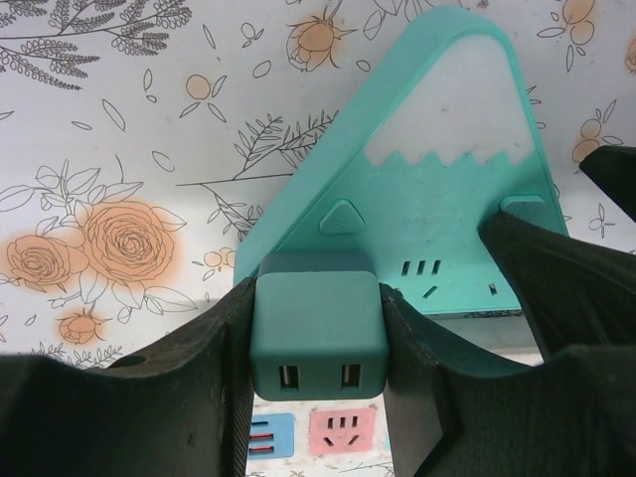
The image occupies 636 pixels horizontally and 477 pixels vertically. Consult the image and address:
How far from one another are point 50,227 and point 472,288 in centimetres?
18.5

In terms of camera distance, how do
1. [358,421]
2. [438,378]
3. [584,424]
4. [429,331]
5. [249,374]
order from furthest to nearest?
[358,421], [249,374], [429,331], [438,378], [584,424]

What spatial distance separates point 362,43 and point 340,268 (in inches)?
3.47

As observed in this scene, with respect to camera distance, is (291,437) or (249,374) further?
(291,437)

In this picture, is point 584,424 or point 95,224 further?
point 95,224

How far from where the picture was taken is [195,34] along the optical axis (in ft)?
0.470

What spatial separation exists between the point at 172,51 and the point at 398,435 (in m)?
0.149

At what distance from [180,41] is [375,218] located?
0.097 m

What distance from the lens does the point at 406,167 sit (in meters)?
0.127

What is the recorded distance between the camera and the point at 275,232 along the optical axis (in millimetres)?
146

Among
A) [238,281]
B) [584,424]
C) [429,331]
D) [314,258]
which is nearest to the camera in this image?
[584,424]

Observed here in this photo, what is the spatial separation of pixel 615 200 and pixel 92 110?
0.732 ft

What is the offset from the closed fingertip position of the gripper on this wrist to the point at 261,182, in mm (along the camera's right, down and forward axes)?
(-24, -44, 21)

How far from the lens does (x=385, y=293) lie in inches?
4.97

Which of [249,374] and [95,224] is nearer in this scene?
[249,374]

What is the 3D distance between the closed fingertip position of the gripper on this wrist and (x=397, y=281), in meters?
0.033

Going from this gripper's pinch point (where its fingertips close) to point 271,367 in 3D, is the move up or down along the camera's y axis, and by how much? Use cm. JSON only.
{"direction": "down", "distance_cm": 1.7}

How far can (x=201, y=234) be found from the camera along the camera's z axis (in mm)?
178

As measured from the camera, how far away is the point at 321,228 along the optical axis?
13.8 cm

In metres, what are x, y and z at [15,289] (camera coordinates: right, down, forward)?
(-0.141, 0.024, 0.182)

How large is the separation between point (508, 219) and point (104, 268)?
0.174 meters

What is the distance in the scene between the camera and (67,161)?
0.520 feet

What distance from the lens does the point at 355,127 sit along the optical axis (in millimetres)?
126

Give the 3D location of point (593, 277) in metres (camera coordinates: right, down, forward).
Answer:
(0.079, 0.011, 0.109)

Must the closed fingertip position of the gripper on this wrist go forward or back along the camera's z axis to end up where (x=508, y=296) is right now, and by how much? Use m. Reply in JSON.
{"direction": "forward", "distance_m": 0.022}

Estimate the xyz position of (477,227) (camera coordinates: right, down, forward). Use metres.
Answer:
(0.061, -0.005, 0.144)

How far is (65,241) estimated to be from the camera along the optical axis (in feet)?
0.570
